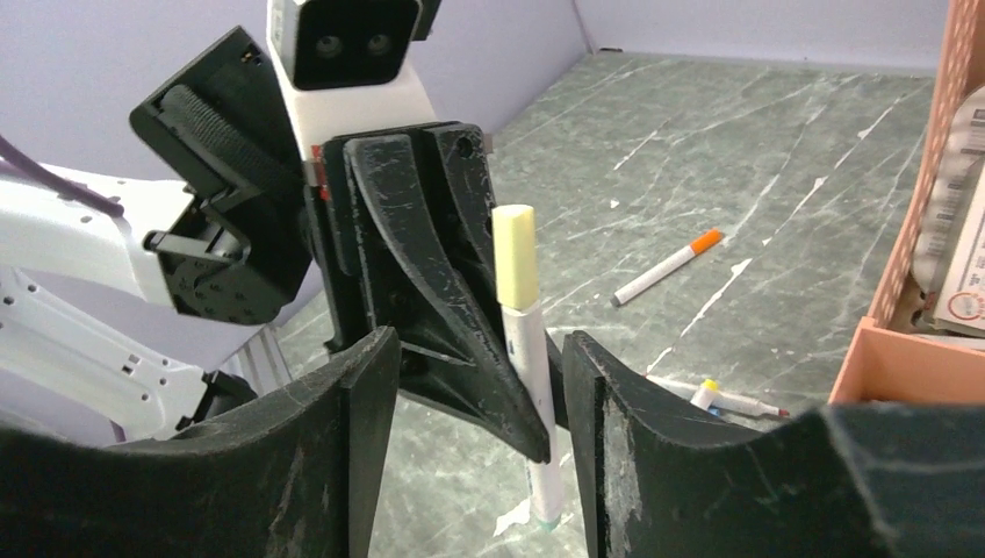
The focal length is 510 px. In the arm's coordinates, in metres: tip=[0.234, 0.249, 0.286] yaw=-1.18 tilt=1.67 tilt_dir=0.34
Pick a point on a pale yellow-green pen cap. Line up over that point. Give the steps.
Pale yellow-green pen cap: at (515, 244)
Going straight down, the gripper lands at: (515, 379)
Gap right in the image ~ 0.018 m
Gap up in the image ~ 0.020 m
Image right, in the arm's axes = (cos(yaw), sin(yaw)) = (cos(-1.18), sin(-1.18)) = (0.381, -0.925)
Image up, in the arm's axes = (-sin(yaw), cos(yaw)) = (0.925, 0.381)
Move = gap right * image right + gap up * image up = 0.018 * (0.381, -0.925) + 0.020 * (0.925, 0.381) = (0.025, -0.009) m
Target = tip + move = (0.234, 0.249) + (0.025, -0.009) = (0.259, 0.240) m
Length of the move = sqrt(0.025**2 + (-0.009)**2) = 0.027 m
Lined up before the move (within 0.02 m)? 0.027 >= 0.02, so no
